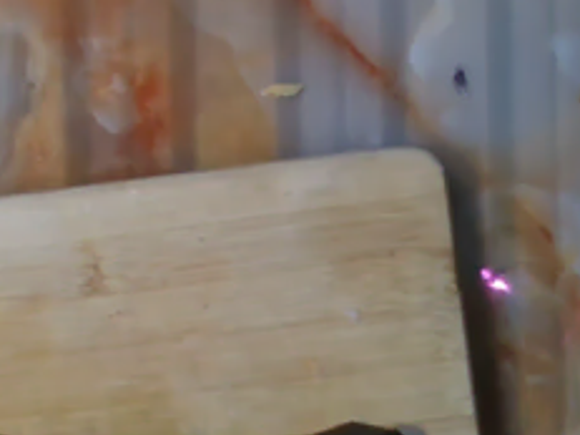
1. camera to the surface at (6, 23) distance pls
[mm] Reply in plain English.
407 millimeters from the camera.
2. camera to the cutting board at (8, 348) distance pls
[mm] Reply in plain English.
398 millimeters from the camera.
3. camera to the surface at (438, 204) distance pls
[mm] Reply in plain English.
410 millimeters from the camera.
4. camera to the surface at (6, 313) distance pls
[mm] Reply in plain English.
397 millimeters from the camera.
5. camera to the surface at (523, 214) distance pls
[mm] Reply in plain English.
432 millimeters from the camera.
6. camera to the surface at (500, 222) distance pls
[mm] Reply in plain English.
432 millimeters from the camera.
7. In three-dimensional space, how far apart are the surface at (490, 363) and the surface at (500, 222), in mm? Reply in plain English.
Approximately 52 millimeters.
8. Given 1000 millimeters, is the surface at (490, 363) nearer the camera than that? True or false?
true
